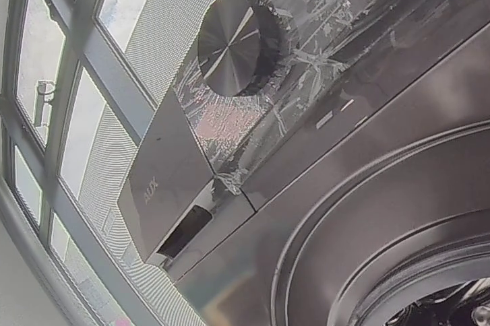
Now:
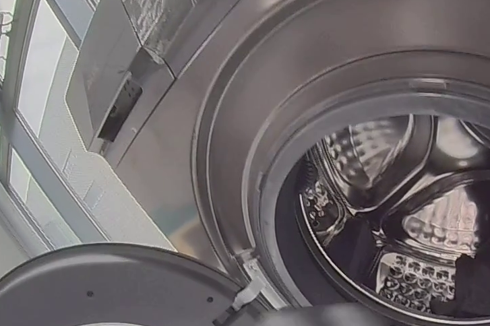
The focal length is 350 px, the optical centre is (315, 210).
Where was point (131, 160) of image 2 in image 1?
[195, 279]
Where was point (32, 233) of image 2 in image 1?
[69, 291]
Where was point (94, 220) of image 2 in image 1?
[131, 282]
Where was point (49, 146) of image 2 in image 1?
[88, 208]
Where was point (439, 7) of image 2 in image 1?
out of view
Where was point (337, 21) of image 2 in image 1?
[469, 170]
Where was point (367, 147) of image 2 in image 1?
hidden
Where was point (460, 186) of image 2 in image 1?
out of view
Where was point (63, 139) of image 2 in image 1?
[104, 205]
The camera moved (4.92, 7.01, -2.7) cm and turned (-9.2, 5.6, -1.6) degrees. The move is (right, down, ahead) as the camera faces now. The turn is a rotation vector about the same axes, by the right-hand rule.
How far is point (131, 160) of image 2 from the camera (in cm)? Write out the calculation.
In image 1: (195, 279)
Lens distortion: too large to triangulate
Depth ≈ 37.5 cm
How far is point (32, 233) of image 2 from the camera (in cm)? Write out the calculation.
In image 1: (69, 291)
Lens distortion: too large to triangulate
Depth ≈ 290.5 cm
